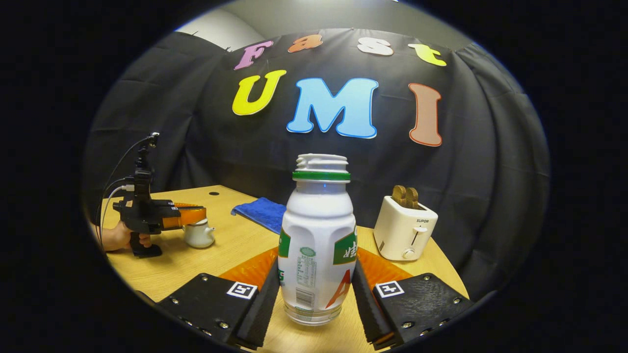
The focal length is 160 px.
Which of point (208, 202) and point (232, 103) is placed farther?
point (232, 103)

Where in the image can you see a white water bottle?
(316, 236)

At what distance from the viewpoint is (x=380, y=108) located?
0.470 meters

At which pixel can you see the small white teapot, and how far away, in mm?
(198, 236), 254 mm

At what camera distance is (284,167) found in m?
0.614

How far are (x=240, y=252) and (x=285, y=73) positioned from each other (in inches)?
32.08

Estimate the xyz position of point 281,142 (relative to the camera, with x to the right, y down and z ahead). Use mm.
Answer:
(-137, -173, 603)

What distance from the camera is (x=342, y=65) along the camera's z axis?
0.489m

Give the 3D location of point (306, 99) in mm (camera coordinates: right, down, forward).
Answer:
(-34, -366, 544)

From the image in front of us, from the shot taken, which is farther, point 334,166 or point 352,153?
point 352,153

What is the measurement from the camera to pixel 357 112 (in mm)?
494

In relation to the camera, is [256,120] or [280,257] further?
[256,120]

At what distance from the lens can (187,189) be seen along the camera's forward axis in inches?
24.18

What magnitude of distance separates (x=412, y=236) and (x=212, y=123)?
1.099 m

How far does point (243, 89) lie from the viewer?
0.646m

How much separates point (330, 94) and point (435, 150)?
18.04 inches

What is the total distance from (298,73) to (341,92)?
0.837 feet

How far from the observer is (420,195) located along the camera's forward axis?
0.471 meters

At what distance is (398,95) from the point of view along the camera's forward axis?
0.441m
